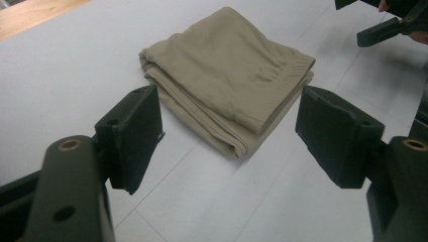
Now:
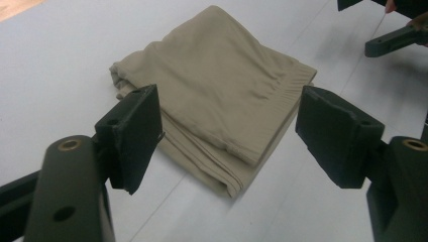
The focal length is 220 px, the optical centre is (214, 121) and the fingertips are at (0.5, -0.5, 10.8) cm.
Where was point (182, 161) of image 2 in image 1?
[197, 129]
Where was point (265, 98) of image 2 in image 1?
[270, 80]
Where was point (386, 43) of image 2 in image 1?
[374, 34]
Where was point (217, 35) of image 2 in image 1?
[229, 31]
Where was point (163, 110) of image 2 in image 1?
[182, 87]
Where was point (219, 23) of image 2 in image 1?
[231, 21]
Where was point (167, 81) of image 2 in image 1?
[186, 64]
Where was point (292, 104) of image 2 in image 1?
[293, 86]
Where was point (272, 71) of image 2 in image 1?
[276, 60]
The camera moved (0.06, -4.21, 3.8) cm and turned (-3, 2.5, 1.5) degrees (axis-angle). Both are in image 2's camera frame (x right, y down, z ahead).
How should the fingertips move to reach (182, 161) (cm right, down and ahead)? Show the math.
Same point in image 1: (197, 129)
Lens distortion: small
Corrected for the turn = (197, 129) rotated by (3, -2.5, -1.5) degrees = (187, 118)
Shift in y = 118 - 161 = -43 px
Pixels from centre = 118 - 121 = -3 px
Depth = (focal length * move down - pixels from centre * move ahead) / shift = (220 * (-4.21) - (-3) * 3.8) / (-43) = (-926.2 - (-11.4)) / (-43) = -914.8 / (-43) = 21.3 cm
Right of the camera = (x - centre x) * depth / focal length = (182 - 214) * 21.3 / 220 = -3.1 cm
Down from the camera = (y - centre y) * depth / focal length = (161 - 121) * 21.3 / 220 = 3.9 cm
Offset = (right, down, depth) - fingertips = (-3.1, 3.9, 21.3) - (0.5, -0.5, 10.8) = (-3.6, 4.4, 10.5) cm
If I closed now, would that point be between the fingertips? no
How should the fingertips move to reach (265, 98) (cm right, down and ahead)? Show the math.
Same point in image 1: (270, 80)
Lens distortion: small
Corrected for the turn = (270, 80) rotated by (3, -2.5, -1.5) degrees = (259, 67)
Shift in y = 67 - 98 = -31 px
Pixels from centre = 67 - 121 = -54 px
Depth = (focal length * move down - pixels from centre * move ahead) / shift = (220 * (-4.21) - (-54) * 3.8) / (-31) = (-926.2 - (-205.2)) / (-31) = -721 / (-31) = 23.3 cm
Right of the camera = (x - centre x) * depth / focal length = (265 - 214) * 23.3 / 220 = 5.4 cm
Down from the camera = (y - centre y) * depth / focal length = (98 - 121) * 23.3 / 220 = -2.4 cm
Offset = (right, down, depth) - fingertips = (5.4, -2.4, 23.3) - (0.5, -0.5, 10.8) = (4.9, -1.9, 12.5) cm
If I closed now, would that point be between the fingertips? no
